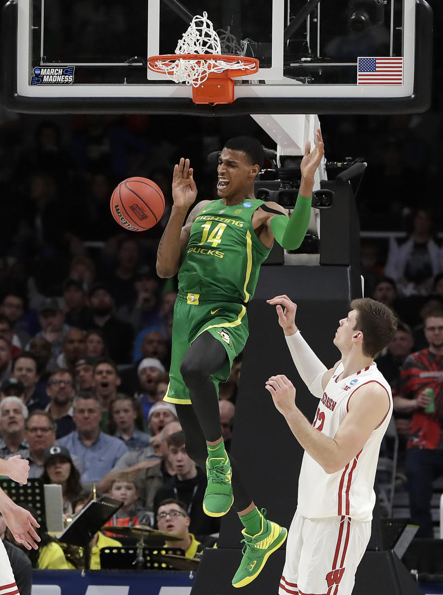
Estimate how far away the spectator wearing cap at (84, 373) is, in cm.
2159.4
